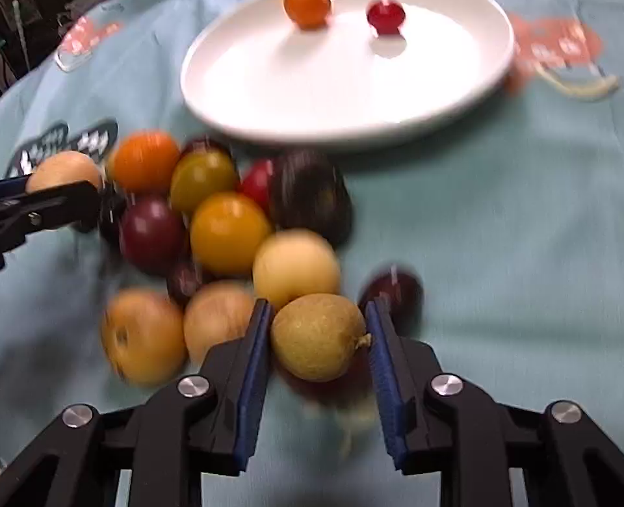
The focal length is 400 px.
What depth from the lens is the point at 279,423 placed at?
157 mm

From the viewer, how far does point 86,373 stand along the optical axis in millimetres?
187

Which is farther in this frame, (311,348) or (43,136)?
(43,136)

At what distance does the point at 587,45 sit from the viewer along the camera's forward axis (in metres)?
0.244

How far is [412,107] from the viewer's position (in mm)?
237

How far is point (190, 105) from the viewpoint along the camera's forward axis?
0.794ft

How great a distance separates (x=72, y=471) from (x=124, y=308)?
12.6 centimetres

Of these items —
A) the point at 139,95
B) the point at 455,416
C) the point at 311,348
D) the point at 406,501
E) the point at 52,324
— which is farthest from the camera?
the point at 139,95

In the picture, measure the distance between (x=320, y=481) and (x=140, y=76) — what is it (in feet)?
1.294

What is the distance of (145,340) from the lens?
162mm

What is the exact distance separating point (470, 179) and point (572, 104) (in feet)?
0.350

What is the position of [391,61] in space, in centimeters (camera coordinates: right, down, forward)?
(6.0, -14.3, 27.0)

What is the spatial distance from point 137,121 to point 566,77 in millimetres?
352

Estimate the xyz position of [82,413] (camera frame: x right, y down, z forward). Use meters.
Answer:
(-0.045, 0.033, 0.066)

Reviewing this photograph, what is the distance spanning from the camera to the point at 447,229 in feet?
0.633

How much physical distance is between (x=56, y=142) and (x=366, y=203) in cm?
32.0

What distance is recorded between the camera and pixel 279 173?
0.186 metres

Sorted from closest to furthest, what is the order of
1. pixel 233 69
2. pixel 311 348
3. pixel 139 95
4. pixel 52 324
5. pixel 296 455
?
1. pixel 311 348
2. pixel 296 455
3. pixel 52 324
4. pixel 233 69
5. pixel 139 95

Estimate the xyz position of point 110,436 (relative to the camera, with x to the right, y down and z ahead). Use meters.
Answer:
(-0.040, 0.038, 0.067)

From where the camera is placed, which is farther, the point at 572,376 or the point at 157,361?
the point at 157,361

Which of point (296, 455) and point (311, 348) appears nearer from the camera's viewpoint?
point (311, 348)

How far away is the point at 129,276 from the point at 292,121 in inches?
5.67

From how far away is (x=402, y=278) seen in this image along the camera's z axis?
0.158 meters
